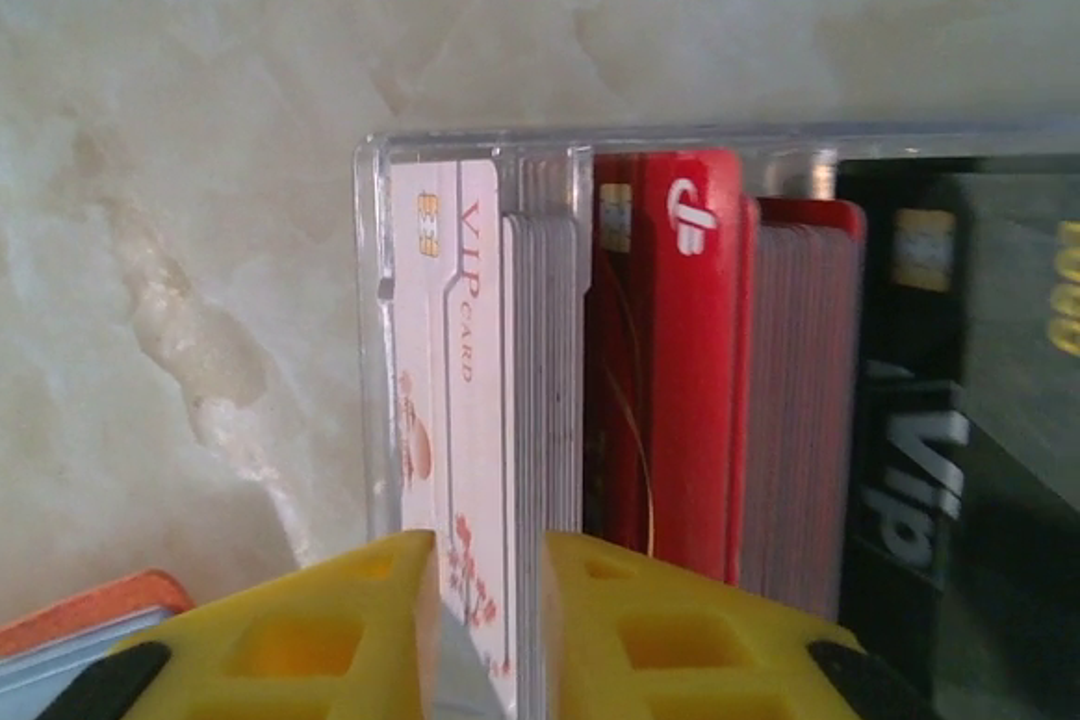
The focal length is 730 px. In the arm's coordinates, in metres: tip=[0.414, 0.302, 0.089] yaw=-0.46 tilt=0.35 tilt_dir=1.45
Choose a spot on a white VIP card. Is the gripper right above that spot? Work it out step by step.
White VIP card: at (459, 396)
Where the gripper would land: (508, 496)
Offset right in the picture ≈ -0.010 m
Offset up in the picture ≈ 0.013 m
Picture right, in the arm's axes = (cos(yaw), sin(yaw)) = (cos(-0.46), sin(-0.46)) = (0.896, -0.444)
Picture up, in the arm's axes = (-sin(yaw), cos(yaw)) = (0.444, 0.896)
Move = offset right · picture right + offset up · picture up = -0.010 · (0.896, -0.444) + 0.013 · (0.444, 0.896) = (-0.003, 0.016) m
Target = tip + move = (0.414, 0.302) + (-0.003, 0.016) = (0.411, 0.318) m
Length of the move = √((-0.003)² + 0.016²) = 0.016 m
Lined up (within 0.02 m)? 0.016 < 0.02, so yes
